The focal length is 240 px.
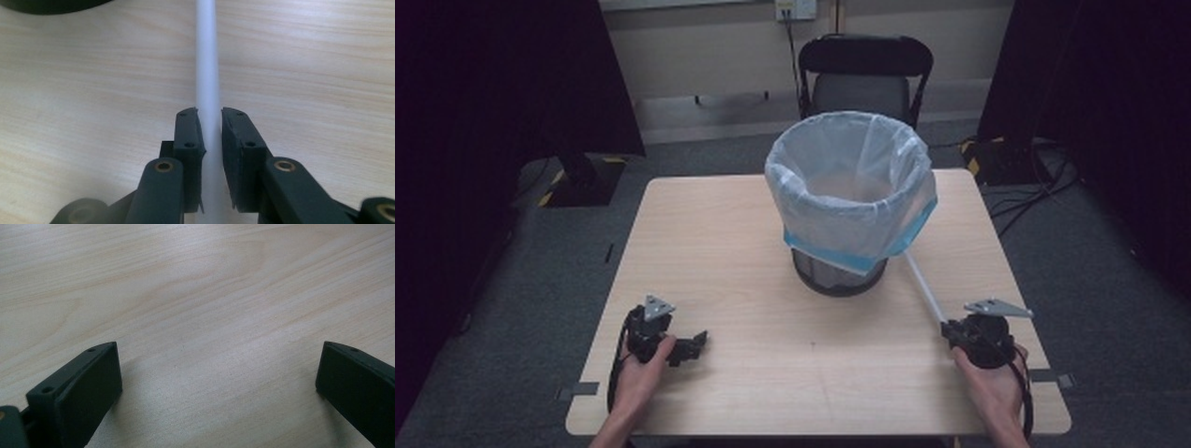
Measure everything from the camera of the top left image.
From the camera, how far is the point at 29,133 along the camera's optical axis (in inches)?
5.64

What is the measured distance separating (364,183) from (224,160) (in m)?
0.080

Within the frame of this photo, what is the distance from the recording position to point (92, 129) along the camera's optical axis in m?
0.143

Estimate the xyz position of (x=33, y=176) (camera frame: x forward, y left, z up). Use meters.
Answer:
(0.130, 0.091, -0.036)

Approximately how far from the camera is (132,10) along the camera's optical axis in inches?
7.54

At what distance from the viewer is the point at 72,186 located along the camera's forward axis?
0.415 ft

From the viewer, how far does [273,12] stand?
0.183 meters

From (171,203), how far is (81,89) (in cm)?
12.9

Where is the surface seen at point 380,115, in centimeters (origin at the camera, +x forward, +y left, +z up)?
(14.0, -10.3, -0.2)

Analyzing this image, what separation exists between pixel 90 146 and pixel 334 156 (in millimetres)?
135

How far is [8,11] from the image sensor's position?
0.199 meters

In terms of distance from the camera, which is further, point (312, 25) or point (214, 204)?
point (312, 25)

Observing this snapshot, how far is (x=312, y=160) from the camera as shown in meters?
0.129

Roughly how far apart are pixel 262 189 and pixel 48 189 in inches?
4.51

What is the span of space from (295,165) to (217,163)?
32 millimetres

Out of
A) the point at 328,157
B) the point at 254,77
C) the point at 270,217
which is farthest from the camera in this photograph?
the point at 254,77

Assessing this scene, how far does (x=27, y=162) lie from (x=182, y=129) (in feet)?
0.348

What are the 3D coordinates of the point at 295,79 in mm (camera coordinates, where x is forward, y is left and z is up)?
(154, -62, 21)

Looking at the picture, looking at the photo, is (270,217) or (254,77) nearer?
(270,217)

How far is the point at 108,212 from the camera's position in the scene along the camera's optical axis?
5.9 centimetres

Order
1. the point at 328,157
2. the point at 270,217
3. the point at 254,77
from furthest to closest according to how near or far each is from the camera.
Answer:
1. the point at 254,77
2. the point at 328,157
3. the point at 270,217

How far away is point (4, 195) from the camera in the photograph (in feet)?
0.413

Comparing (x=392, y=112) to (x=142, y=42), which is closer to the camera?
(x=392, y=112)
